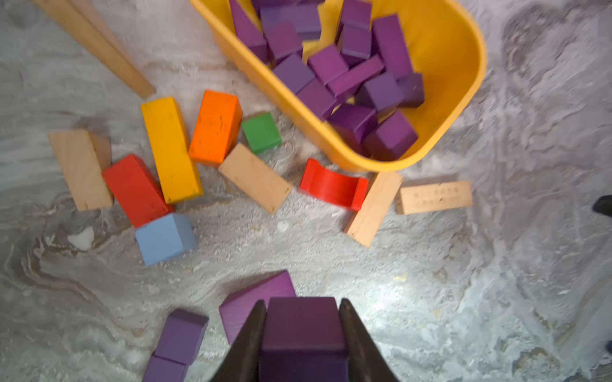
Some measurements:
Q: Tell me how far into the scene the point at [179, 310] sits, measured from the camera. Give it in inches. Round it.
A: 7 inches.
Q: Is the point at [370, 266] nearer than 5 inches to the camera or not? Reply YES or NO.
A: NO
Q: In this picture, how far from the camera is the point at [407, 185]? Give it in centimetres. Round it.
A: The camera is 23 centimetres from the point at [407, 185].
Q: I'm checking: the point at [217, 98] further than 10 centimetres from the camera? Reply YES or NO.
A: YES
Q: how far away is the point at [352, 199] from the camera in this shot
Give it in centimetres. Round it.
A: Somewhere near 19 centimetres.
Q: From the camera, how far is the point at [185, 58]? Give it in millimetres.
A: Around 222 millimetres.
